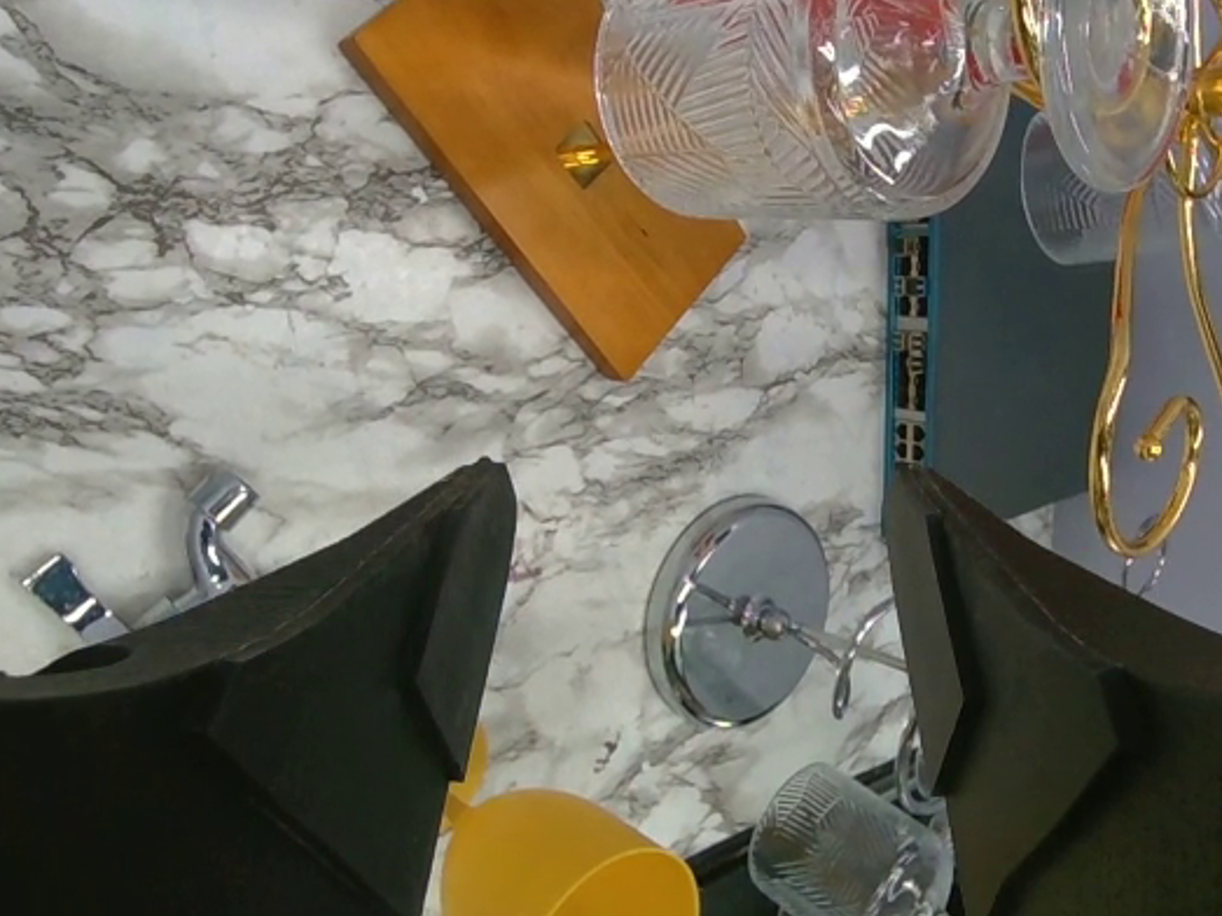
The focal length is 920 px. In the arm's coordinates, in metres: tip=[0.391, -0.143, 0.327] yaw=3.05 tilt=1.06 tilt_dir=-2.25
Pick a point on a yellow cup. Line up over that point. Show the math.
Yellow cup: at (536, 856)
Going straight down, the gripper lands at: (193, 384)
Offset right in the picture ~ 0.073 m
Offset up in the picture ~ -0.171 m
Picture right, in the arm's axes = (cos(yaw), sin(yaw)) = (cos(3.05), sin(3.05)) = (-0.996, 0.091)
Picture up, in the arm's axes = (-sin(yaw), cos(yaw)) = (-0.091, -0.996)
Move = offset right * picture right + offset up * picture up = 0.073 * (-0.996, 0.091) + (-0.171) * (-0.091, -0.996) = (-0.057, 0.177) m
Goal = tip + move = (0.391, -0.143) + (-0.057, 0.177) = (0.334, 0.034) m
Distance to move = sqrt((-0.057)**2 + 0.177**2) = 0.186 m
Lined up before the move (within 0.02 m)? 0.186 >= 0.02, so no
